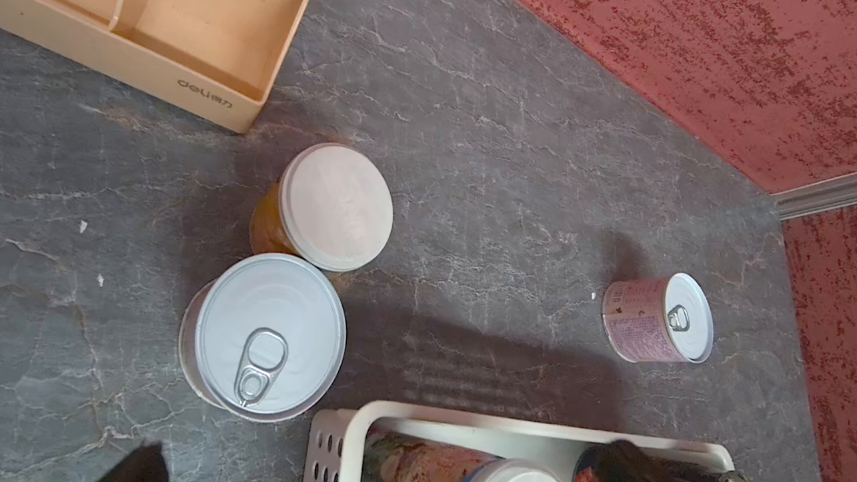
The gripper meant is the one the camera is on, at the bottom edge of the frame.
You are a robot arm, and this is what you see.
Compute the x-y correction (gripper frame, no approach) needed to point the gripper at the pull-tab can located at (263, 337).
left: 2.3 inches, then down: 2.5 inches
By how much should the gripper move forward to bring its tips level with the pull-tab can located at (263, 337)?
roughly 4.2 inches
